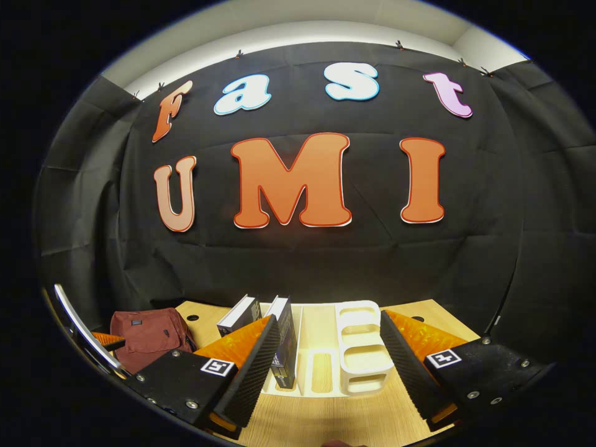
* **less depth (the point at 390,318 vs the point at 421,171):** point at 390,318
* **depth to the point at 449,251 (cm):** 50
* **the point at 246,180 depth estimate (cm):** 56
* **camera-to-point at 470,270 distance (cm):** 50
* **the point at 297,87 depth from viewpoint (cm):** 50
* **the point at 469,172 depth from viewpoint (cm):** 44
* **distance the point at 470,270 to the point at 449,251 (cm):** 16
